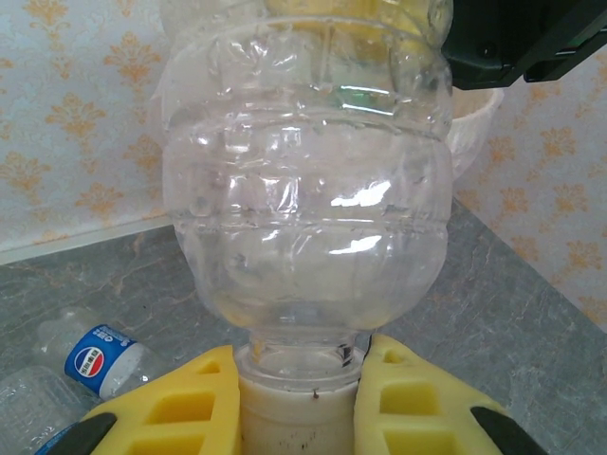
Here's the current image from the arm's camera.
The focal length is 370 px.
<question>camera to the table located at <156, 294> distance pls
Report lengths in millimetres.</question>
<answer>463 mm</answer>
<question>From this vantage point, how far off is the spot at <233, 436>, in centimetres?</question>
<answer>6.4 cm</answer>
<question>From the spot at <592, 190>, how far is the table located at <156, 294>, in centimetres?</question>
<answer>64.9 cm</answer>
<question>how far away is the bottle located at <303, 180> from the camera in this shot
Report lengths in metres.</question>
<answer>0.070 m</answer>
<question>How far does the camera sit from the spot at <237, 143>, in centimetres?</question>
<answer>7.3 cm</answer>
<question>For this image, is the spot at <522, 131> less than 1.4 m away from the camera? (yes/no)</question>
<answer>yes</answer>
